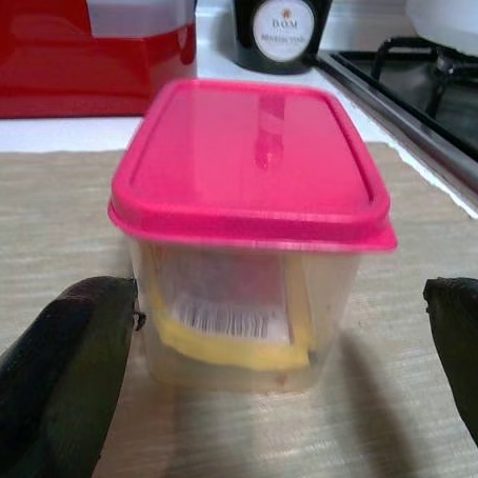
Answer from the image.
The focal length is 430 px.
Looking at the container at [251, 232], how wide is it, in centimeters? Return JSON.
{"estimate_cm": 5.7}
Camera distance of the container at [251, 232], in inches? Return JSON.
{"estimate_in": 3.4}
